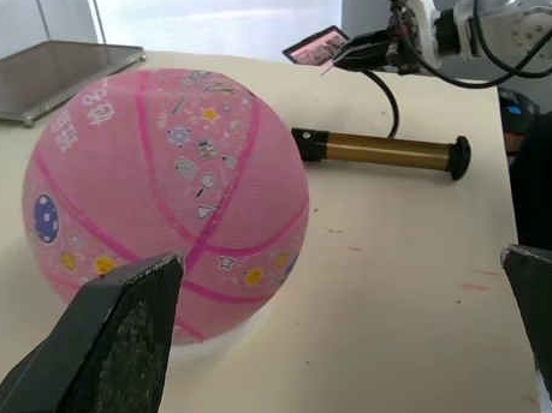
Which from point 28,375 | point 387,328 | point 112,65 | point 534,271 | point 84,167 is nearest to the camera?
point 28,375

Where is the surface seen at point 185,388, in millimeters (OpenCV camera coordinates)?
(-56, 113, 295)

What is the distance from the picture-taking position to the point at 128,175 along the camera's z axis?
0.753 feet

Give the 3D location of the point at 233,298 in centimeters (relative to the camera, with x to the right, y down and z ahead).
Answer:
(-2.3, 5.0, 25.8)

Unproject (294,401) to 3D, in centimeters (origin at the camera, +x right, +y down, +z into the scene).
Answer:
(1.1, 11.8, 28.3)

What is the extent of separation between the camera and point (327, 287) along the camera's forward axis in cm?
36.0

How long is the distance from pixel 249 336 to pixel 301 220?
101 millimetres

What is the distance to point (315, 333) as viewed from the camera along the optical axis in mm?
326

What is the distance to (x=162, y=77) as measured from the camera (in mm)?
277

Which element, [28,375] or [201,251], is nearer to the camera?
[28,375]

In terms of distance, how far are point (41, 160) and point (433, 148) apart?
35.8cm

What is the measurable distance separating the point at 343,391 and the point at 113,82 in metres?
0.23

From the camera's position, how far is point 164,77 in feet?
0.91

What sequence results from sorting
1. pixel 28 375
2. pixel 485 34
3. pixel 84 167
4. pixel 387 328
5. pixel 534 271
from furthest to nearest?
1. pixel 485 34
2. pixel 387 328
3. pixel 84 167
4. pixel 534 271
5. pixel 28 375

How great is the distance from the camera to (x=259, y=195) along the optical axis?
0.828 ft

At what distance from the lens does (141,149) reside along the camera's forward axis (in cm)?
23.4

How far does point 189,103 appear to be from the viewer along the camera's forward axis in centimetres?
25.6

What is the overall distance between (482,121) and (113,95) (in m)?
0.49

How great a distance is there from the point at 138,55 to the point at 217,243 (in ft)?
2.20

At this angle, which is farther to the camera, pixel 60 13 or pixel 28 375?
pixel 60 13

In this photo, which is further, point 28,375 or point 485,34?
point 485,34

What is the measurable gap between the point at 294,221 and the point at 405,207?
0.21m

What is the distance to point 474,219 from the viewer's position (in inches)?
16.62
